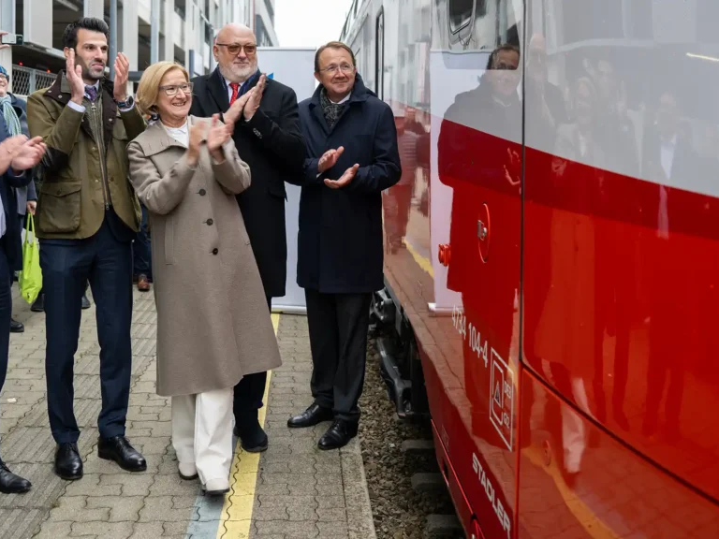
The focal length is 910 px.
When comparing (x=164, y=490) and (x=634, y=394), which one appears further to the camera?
(x=164, y=490)

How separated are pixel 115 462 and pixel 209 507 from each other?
70cm

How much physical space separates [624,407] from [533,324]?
1.40 feet

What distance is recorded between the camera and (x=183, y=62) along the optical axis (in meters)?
38.7

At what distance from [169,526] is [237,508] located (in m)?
0.30

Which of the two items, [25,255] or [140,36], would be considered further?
[140,36]

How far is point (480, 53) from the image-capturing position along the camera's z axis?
8.64 ft

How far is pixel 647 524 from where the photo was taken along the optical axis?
5.46 ft

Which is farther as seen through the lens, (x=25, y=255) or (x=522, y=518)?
(x=25, y=255)

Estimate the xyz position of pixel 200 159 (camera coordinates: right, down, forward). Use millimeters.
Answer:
(-659, -457, 3750)

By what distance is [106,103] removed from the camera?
398cm

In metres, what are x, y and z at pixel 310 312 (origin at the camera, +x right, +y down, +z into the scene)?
(-0.25, 0.22, 4.59)

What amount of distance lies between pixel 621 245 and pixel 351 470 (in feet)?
8.99

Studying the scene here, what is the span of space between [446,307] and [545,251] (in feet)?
3.78

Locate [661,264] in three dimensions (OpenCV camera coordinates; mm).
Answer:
(526, -9, 1593)

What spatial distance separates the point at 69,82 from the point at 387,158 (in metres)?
1.46

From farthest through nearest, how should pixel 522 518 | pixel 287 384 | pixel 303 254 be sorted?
pixel 287 384 > pixel 303 254 > pixel 522 518

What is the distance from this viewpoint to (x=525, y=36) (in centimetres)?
216

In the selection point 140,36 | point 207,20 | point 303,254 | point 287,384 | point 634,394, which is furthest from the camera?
point 207,20

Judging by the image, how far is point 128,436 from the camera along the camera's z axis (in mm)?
4619

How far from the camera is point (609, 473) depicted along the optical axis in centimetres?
178

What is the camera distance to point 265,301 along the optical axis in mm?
3945

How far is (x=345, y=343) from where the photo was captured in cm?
447
